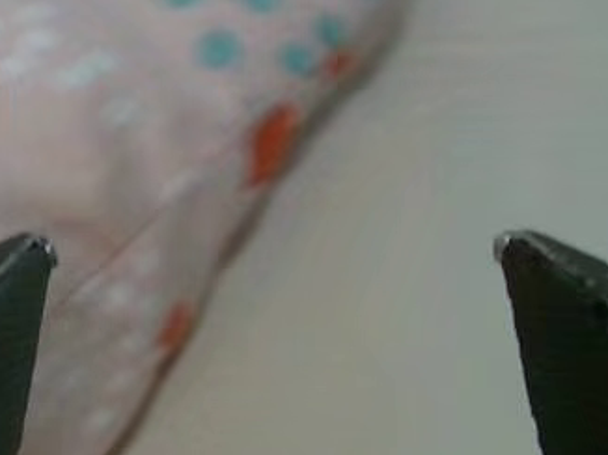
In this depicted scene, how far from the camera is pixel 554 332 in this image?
0.10m

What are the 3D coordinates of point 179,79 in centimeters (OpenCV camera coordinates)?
(-3.5, -4.2, 21.2)

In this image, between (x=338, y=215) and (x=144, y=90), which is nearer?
(x=144, y=90)

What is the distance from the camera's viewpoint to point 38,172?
0.18 meters

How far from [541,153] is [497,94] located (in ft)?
0.15

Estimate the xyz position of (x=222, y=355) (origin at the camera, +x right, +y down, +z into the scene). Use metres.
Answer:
(-0.027, 0.041, 0.249)

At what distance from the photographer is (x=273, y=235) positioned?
0.933 ft

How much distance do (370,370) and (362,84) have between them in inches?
6.26

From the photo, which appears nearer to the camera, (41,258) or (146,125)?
(41,258)

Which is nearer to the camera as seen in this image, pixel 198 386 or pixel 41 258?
pixel 41 258

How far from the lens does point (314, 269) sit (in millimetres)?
274

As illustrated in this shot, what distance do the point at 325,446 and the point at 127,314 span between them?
0.237 ft

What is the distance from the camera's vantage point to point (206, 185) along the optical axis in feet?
0.71

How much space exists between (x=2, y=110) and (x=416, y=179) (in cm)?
17.7

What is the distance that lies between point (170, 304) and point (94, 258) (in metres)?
0.03

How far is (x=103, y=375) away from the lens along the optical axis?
19.8 cm

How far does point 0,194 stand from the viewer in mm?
170

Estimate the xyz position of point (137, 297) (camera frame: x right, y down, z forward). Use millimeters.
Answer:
(-45, 19, 202)

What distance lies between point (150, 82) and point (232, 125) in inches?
1.18

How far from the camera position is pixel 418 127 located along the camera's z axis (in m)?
0.34

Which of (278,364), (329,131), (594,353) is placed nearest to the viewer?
(594,353)

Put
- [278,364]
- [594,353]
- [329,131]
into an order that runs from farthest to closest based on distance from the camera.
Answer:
[329,131], [278,364], [594,353]

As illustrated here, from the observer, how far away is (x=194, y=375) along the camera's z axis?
0.802 ft
